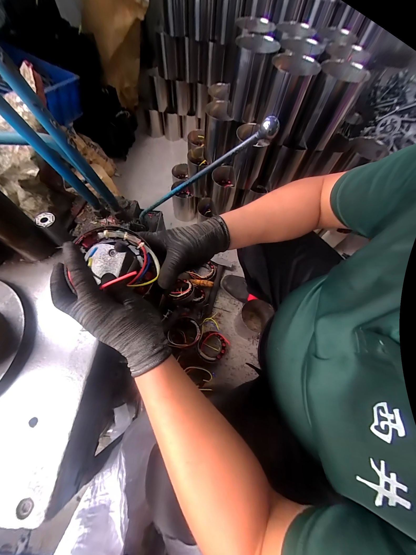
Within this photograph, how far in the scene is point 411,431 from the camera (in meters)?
0.163

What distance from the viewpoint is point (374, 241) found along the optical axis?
0.811 feet

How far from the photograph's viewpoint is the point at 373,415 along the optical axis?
0.637 feet

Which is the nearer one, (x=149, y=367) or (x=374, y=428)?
(x=374, y=428)

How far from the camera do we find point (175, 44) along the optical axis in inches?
38.48

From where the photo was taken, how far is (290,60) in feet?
1.748

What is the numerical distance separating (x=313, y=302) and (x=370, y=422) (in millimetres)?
190

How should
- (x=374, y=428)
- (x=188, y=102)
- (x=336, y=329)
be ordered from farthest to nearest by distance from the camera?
(x=188, y=102)
(x=336, y=329)
(x=374, y=428)

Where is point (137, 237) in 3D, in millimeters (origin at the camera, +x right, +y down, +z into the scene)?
(-103, -58, 290)

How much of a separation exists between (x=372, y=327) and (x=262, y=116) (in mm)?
755

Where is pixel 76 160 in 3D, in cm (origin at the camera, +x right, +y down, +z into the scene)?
(-28.0, -25.0, 42.6)

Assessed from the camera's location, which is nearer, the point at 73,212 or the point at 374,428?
the point at 374,428

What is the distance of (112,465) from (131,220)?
0.583m

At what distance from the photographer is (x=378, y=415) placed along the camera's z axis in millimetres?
190

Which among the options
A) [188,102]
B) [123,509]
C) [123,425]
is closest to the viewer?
[123,509]

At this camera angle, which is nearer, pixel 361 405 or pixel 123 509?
pixel 361 405

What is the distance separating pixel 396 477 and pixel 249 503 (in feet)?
0.475

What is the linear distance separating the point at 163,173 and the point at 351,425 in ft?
4.676

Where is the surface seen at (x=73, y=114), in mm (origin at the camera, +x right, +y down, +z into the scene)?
(-606, -735, 901)

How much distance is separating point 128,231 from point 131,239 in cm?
1.4

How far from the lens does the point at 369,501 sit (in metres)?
0.159

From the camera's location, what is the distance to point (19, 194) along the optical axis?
0.520m

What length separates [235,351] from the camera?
0.805 m
